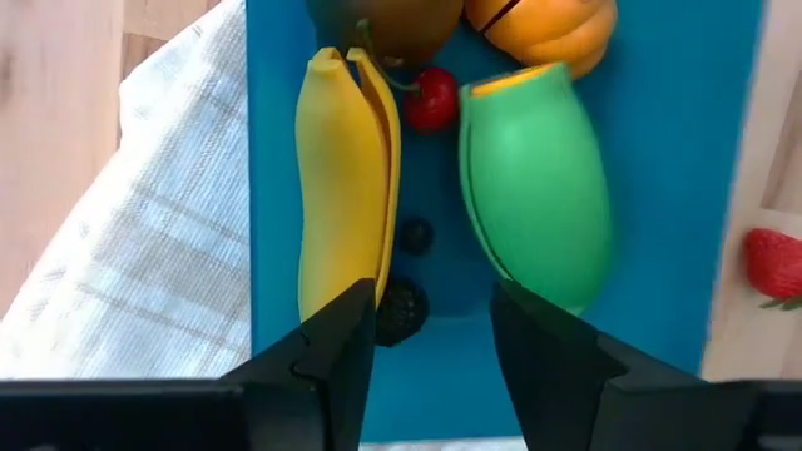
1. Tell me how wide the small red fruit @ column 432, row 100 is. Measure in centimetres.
1.8 centimetres
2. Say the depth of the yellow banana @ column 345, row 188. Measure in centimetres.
12.6 centimetres
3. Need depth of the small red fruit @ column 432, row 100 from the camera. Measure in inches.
5.5 inches
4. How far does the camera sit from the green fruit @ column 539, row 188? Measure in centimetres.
12.6 centimetres
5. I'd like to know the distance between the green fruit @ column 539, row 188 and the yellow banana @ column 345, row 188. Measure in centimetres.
6.0 centimetres
